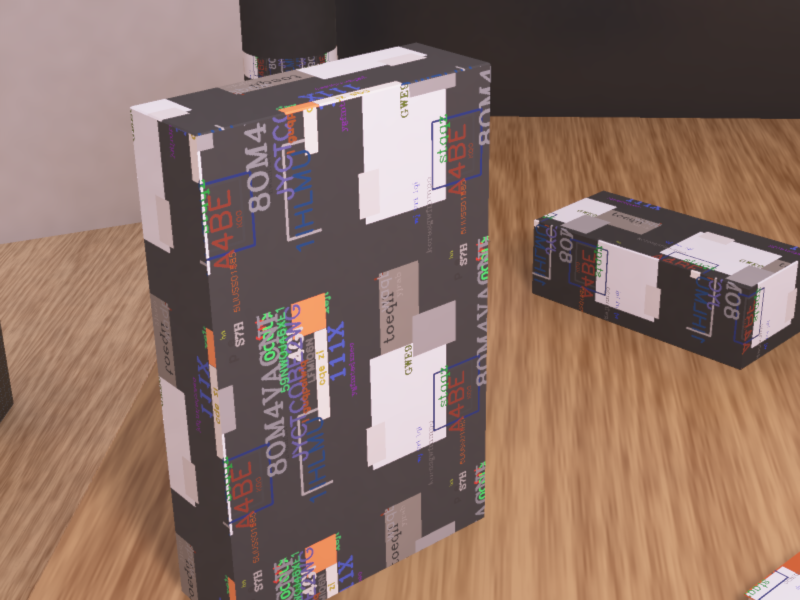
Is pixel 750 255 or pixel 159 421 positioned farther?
pixel 750 255

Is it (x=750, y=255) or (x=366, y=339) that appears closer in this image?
(x=366, y=339)

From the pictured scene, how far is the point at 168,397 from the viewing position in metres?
0.68

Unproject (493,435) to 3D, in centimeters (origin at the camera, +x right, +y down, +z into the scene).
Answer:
(6.3, 9.1, 88.3)

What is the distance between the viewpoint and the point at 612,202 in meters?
1.09

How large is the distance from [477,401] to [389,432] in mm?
66

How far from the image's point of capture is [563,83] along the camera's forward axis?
1.51 metres

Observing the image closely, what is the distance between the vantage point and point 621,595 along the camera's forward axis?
0.73m

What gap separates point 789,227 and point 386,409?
0.63 meters

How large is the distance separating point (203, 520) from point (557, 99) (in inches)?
37.25

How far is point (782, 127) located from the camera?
1477 millimetres

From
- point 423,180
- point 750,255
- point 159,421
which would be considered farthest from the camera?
point 750,255

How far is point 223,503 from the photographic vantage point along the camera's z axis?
66.0cm

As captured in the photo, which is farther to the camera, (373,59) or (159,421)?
(159,421)

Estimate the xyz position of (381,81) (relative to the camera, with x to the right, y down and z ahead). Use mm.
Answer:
(-9, -108, 647)

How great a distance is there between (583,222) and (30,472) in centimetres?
160.0

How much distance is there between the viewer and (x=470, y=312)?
72.8 cm

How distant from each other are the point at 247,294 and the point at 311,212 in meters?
0.05

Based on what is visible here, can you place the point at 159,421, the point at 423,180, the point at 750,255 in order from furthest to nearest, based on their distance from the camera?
the point at 750,255
the point at 159,421
the point at 423,180

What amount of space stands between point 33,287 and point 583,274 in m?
2.31

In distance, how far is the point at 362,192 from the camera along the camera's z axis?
0.65 meters

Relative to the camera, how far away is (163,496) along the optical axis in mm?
823

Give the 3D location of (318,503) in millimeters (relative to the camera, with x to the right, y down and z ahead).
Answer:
(-43, 108, 698)
